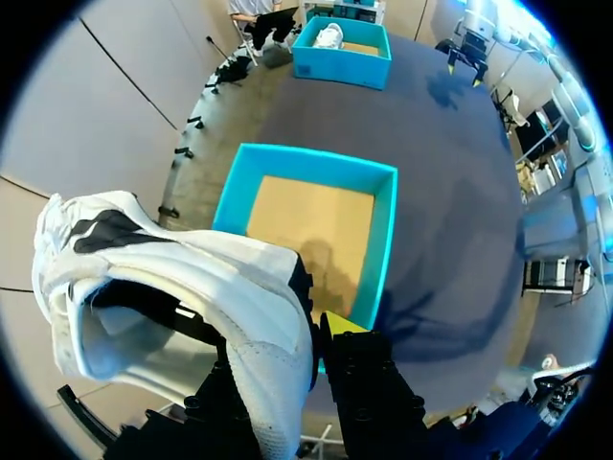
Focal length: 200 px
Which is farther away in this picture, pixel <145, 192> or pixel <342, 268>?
pixel <145, 192>

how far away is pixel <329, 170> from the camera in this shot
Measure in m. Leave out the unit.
0.386

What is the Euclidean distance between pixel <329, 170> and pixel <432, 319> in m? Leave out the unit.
0.436

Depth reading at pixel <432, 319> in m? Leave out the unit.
0.404

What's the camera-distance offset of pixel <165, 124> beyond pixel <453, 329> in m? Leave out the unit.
0.703

